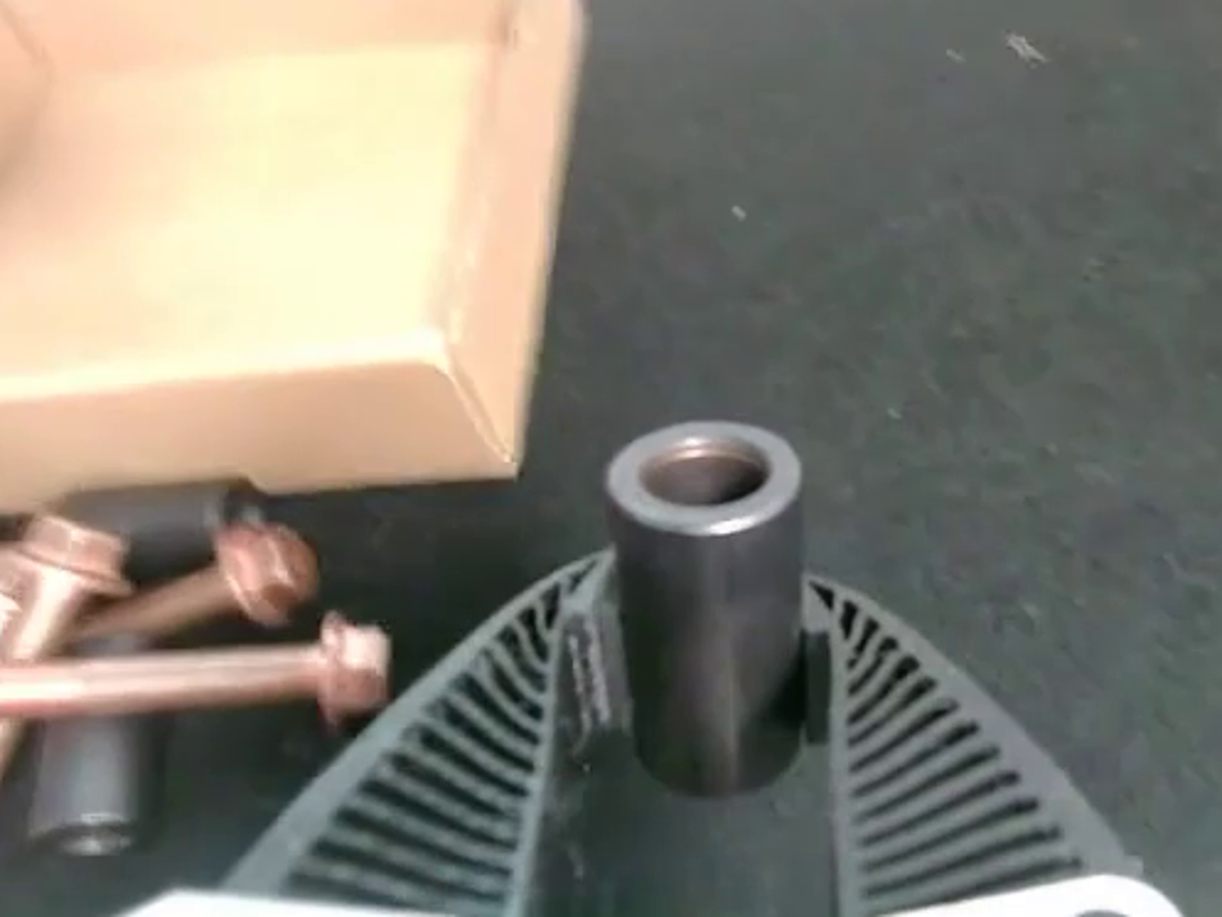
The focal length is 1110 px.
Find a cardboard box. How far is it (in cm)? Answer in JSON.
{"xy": [492, 202], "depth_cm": 22.6}
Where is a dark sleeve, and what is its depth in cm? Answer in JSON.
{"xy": [701, 623], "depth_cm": 11.8}
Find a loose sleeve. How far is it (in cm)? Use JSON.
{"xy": [84, 783], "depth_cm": 18.3}
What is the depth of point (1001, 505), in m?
0.216
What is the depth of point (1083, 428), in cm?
22.4
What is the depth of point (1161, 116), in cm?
27.4
